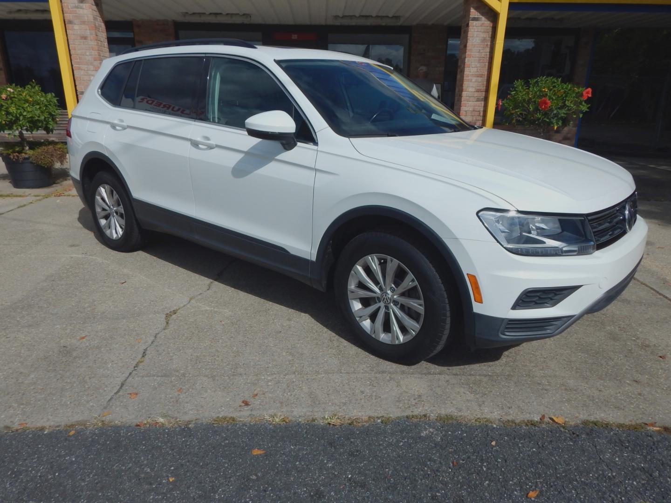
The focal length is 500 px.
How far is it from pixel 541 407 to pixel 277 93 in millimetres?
2585

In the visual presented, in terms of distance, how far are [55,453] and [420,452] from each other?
5.80 ft

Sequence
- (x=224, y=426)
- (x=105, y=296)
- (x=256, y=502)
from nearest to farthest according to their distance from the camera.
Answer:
(x=256, y=502) → (x=224, y=426) → (x=105, y=296)

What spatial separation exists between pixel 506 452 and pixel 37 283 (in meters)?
4.02

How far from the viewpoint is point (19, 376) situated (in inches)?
120

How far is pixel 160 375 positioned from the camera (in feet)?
9.98

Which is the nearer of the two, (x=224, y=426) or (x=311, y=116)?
(x=224, y=426)

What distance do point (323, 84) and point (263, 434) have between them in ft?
7.70

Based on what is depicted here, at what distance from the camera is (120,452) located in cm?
242

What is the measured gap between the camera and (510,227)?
2.54m

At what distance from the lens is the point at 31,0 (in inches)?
307

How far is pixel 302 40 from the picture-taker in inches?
501

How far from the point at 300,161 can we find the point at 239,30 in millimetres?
10648

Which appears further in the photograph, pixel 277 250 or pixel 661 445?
pixel 277 250

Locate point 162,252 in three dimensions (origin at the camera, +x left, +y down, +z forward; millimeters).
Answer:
(1781, 7, 5168)

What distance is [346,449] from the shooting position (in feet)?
8.02

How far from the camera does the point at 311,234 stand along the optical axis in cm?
329

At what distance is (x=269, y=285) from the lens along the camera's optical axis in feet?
14.4

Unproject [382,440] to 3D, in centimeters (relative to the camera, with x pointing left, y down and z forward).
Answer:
(-24, 95, 251)

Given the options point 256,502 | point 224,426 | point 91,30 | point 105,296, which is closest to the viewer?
point 256,502

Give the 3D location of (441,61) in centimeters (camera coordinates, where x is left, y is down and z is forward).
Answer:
(-264, -475, 1249)

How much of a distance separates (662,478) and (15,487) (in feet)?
9.50

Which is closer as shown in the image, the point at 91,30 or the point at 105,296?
the point at 105,296
